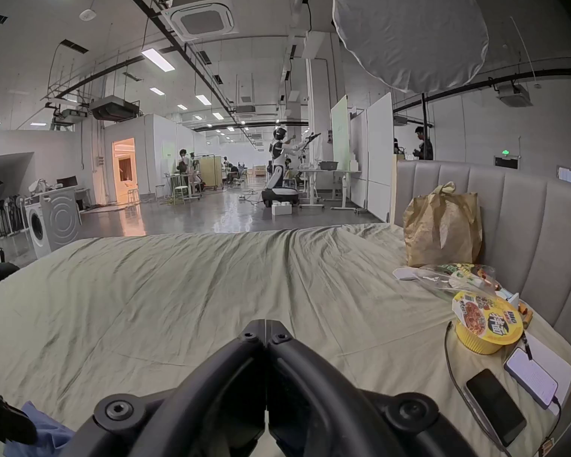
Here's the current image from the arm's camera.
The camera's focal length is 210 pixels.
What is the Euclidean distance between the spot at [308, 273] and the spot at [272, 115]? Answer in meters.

7.51 meters

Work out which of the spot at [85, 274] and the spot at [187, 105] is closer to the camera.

The spot at [85, 274]

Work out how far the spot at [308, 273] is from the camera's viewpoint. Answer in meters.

0.62 meters

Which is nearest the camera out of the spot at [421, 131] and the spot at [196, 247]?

The spot at [196, 247]

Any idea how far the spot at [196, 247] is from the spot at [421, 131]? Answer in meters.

4.56 meters

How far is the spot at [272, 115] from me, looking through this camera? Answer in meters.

6.86 meters

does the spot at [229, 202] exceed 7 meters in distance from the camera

No

